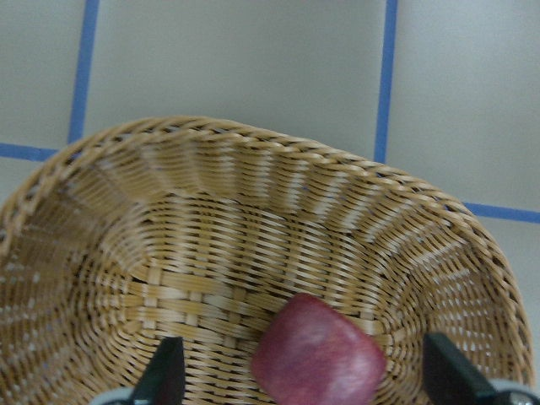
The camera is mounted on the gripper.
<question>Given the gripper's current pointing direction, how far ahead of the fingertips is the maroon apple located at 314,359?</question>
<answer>The remaining forward travel before the fingers are even with the maroon apple located at 314,359 is 3.2 in.</answer>
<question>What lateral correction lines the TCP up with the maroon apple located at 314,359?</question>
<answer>The left-right offset of the maroon apple located at 314,359 with respect to the end effector is 0.6 in right.</answer>
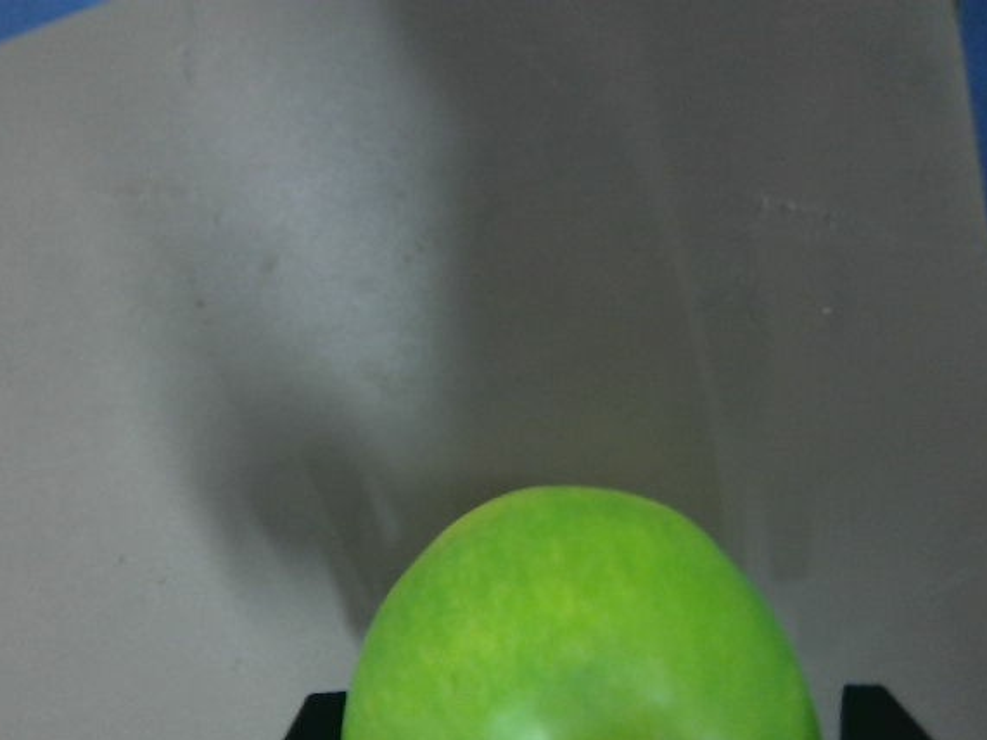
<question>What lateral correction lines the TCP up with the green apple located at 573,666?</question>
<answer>The left-right offset of the green apple located at 573,666 with respect to the end effector is 0.2 in left.</answer>
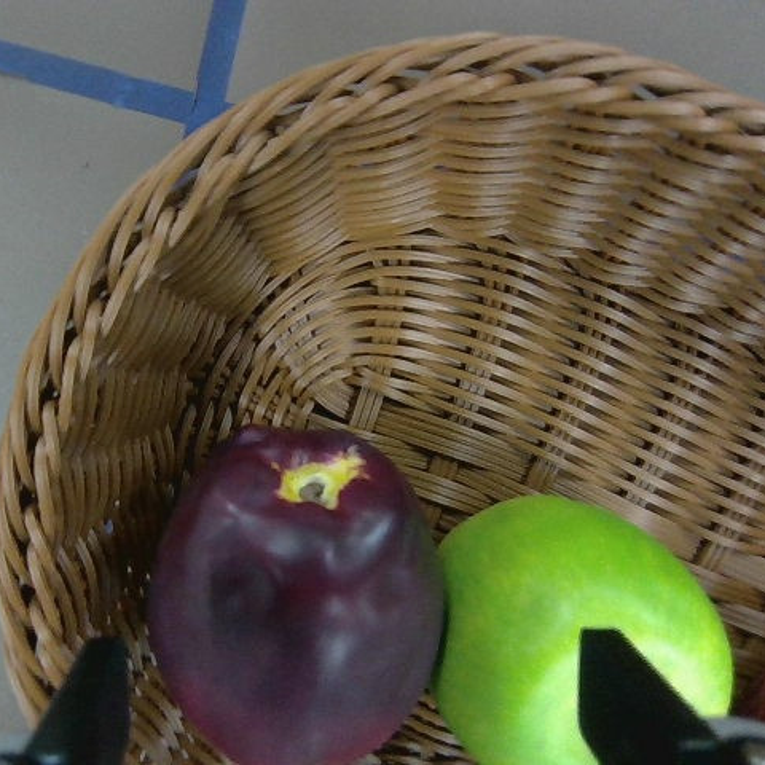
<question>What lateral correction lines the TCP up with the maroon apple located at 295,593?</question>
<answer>The left-right offset of the maroon apple located at 295,593 with respect to the end effector is 0.4 in left.</answer>
